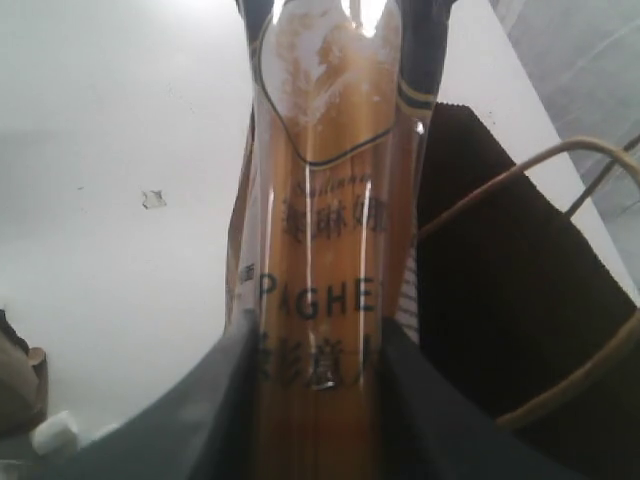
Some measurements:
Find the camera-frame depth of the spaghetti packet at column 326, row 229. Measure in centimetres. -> 9.9
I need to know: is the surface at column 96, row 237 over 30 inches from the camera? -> nope
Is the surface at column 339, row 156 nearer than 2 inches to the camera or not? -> nope
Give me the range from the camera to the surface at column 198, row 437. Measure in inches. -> 2.6
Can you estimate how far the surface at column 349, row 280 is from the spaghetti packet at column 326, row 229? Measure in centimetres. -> 1.1
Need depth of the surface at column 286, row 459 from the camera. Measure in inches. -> 3.7
